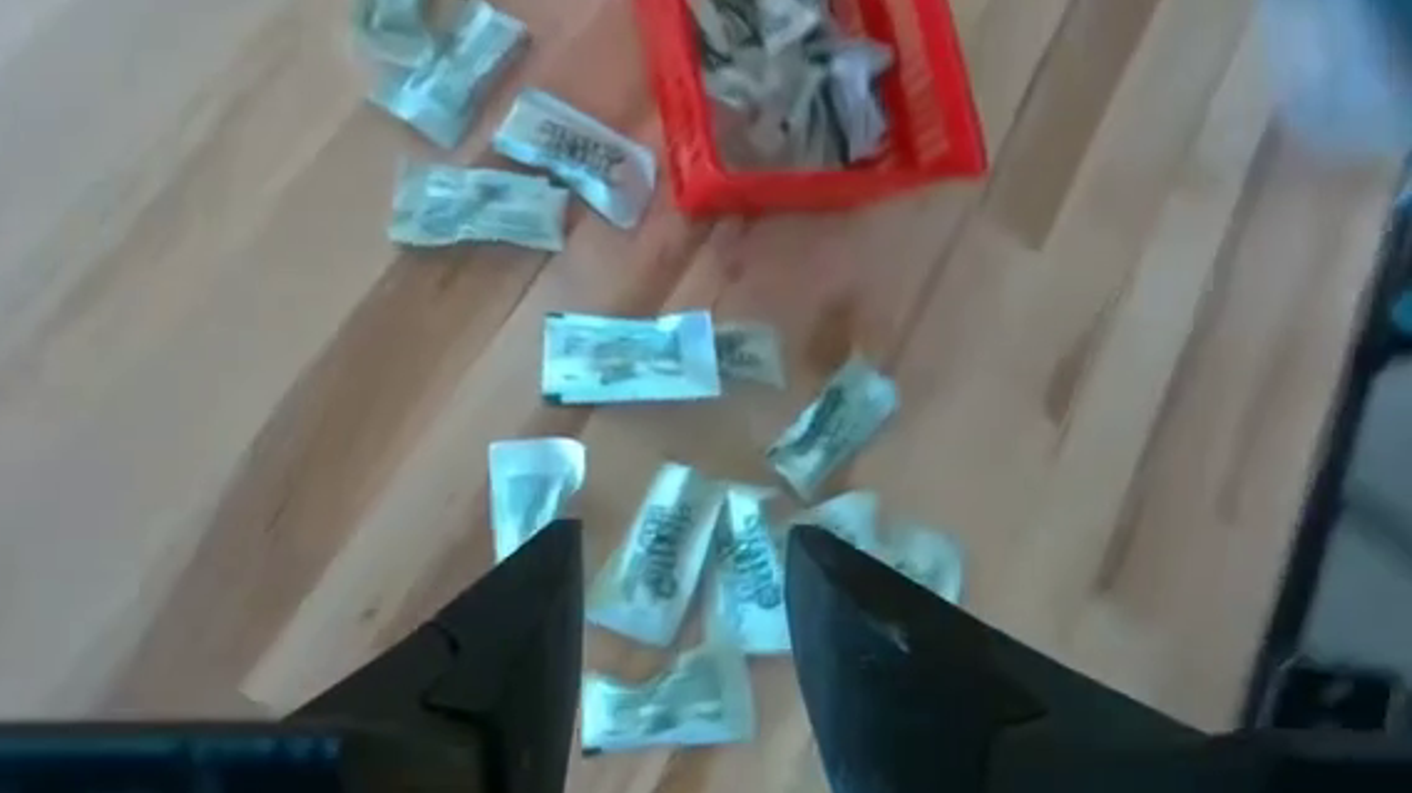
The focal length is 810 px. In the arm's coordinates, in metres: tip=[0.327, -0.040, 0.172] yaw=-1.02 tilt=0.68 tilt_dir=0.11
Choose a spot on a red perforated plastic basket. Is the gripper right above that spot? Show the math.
Red perforated plastic basket: pixel (928, 100)
Spot straight below the gripper: (488, 611)
Offset right in the picture ≈ 0.152 m
Offset up in the picture ≈ 0.191 m
Picture right, in the arm's axes = (cos(yaw), sin(yaw)) = (cos(-1.02), sin(-1.02)) = (0.523, -0.852)
Picture up, in the arm's axes = (-sin(yaw), cos(yaw)) = (0.852, 0.523)
Move = offset right · picture right + offset up · picture up = 0.152 · (0.523, -0.852) + 0.191 · (0.852, 0.523) = (0.242, -0.030) m
Goal = tip + move = (0.327, -0.040) + (0.242, -0.030) = (0.569, -0.070) m
Length of the move = √(0.242² + (-0.030)²) = 0.244 m
Lined up (within 0.02 m)? 0.244 ≥ 0.02, so no
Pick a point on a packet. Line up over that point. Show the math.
Packet: pixel (620, 359)
Spot straight below the gripper: (488, 611)
Offset right in the picture ≈ 0.041 m
Offset up in the picture ≈ 0.088 m
Picture right, in the arm's axes = (cos(yaw), sin(yaw)) = (cos(-1.02), sin(-1.02)) = (0.523, -0.852)
Picture up, in the arm's axes = (-sin(yaw), cos(yaw)) = (0.852, 0.523)
Move = offset right · picture right + offset up · picture up = 0.041 · (0.523, -0.852) + 0.088 · (0.852, 0.523) = (0.096, 0.011) m
Goal = tip + move = (0.327, -0.040) + (0.096, 0.011) = (0.423, -0.029) m
Length of the move = √(0.096² + 0.011²) = 0.097 m
Lined up to begin with (within 0.02 m)? 0.097 ≥ 0.02, so no
